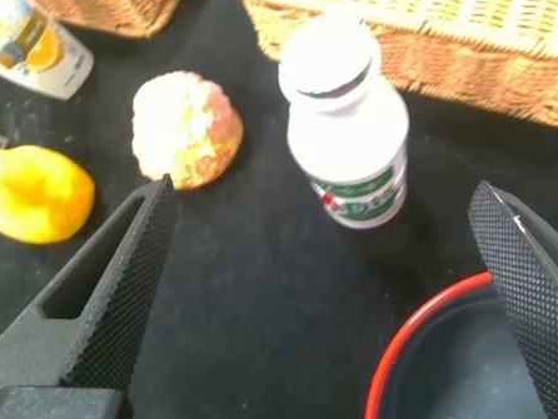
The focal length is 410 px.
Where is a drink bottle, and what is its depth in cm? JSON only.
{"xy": [347, 121], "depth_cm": 14.3}
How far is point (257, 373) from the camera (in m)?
0.246
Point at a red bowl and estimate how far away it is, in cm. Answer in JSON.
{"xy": [483, 358], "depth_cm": 21.9}
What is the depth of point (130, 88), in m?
0.338
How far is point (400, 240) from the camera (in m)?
0.248
